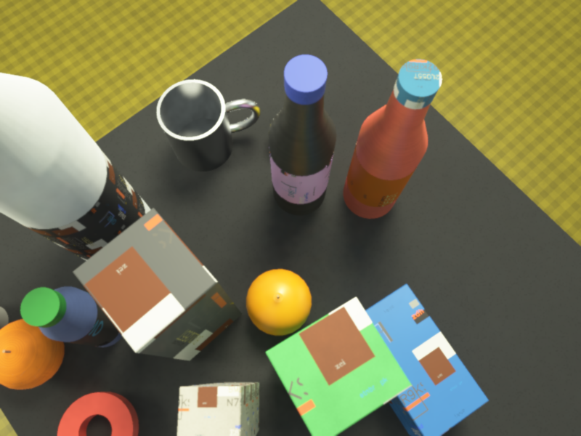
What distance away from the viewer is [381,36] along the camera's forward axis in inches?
60.85

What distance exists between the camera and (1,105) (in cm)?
29.4

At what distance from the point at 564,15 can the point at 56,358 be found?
5.670 feet

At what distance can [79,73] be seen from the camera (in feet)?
4.935

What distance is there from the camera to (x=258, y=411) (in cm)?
49.3

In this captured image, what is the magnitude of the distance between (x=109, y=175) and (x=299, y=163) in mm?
159

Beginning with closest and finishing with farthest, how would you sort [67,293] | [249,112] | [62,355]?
[67,293], [62,355], [249,112]

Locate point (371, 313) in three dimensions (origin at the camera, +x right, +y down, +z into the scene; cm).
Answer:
(7.4, 8.7, 45.2)

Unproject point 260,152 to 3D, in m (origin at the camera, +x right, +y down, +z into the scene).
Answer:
(-0.035, -0.076, 0.581)

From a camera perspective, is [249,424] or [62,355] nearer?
[249,424]

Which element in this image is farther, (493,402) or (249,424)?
(493,402)

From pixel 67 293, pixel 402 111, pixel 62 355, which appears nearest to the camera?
pixel 402 111

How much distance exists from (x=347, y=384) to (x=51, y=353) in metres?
0.305

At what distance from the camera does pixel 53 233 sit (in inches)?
15.92

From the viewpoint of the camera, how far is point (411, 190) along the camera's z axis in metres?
0.568

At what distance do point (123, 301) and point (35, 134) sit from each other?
0.123 m

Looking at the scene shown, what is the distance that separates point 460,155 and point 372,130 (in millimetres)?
212

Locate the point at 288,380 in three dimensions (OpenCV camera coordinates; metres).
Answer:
(-0.001, 0.103, 0.316)

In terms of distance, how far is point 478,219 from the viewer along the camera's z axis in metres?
0.557

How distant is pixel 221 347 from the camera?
1.689 ft

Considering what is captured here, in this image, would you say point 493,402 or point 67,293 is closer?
point 67,293

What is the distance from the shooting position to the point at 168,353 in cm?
40.8

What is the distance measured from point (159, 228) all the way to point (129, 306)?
0.189 ft
